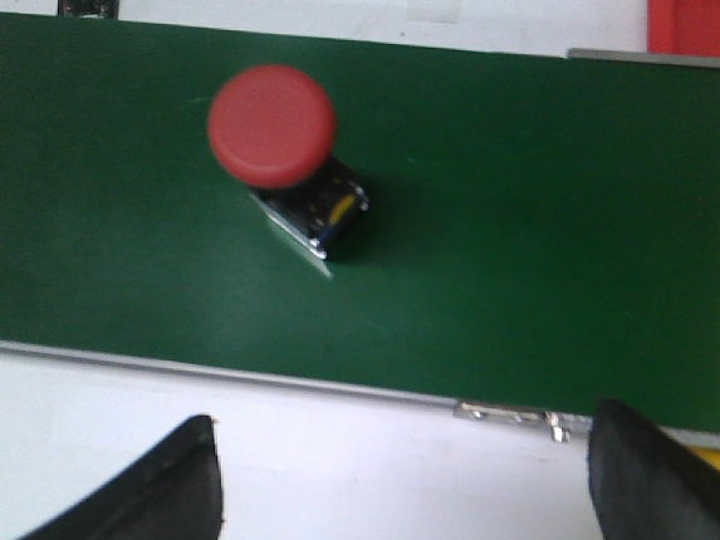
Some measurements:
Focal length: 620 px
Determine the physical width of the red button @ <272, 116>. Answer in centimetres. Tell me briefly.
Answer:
3.8 cm, roughly.
